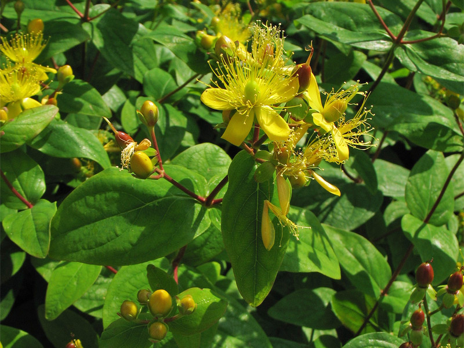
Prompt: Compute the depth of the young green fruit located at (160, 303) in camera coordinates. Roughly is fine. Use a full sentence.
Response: In this image, the depth of the young green fruit located at (160, 303) is roughly 213 mm.

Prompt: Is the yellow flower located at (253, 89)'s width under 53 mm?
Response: yes

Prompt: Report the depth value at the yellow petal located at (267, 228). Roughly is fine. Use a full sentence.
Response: In camera coordinates, the yellow petal located at (267, 228) has a depth of 210 mm.

